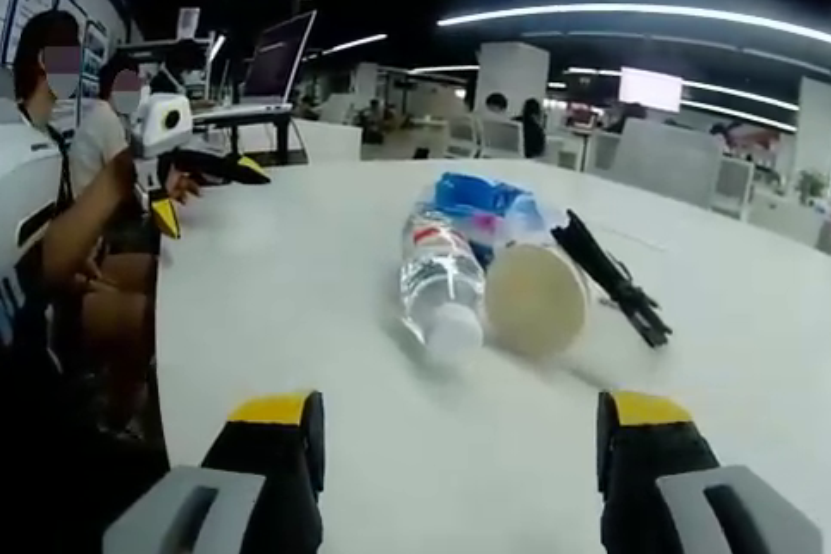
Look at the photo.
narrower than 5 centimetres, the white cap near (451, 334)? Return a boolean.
True

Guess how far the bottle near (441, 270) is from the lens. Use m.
0.228 metres, roughly.

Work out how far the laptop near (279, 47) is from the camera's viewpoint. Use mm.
It's roughly 804 millimetres from the lens.

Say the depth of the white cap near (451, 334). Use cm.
19.4 centimetres or so.

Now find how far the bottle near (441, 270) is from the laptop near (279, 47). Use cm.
Close to 90.3 centimetres.

